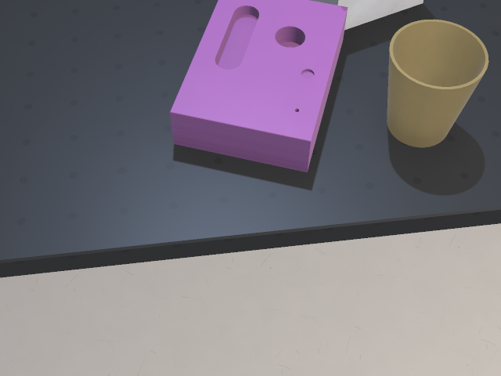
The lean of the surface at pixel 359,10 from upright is 0°.
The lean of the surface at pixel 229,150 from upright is 0°.
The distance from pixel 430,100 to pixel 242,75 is 18 cm.
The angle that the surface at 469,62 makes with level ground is 82°.
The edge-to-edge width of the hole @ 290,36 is 3 cm.
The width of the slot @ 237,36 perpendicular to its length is 3 cm.
